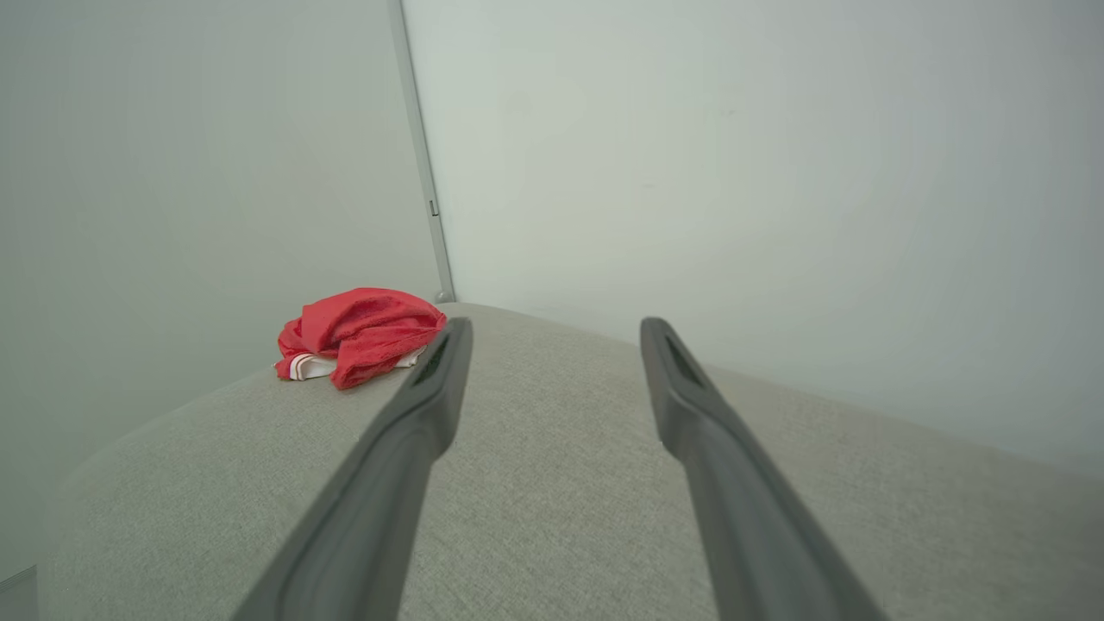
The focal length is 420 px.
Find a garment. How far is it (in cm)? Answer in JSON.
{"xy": [358, 335], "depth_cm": 44.7}
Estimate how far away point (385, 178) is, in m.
0.868
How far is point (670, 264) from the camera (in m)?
0.642
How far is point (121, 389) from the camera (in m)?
0.607
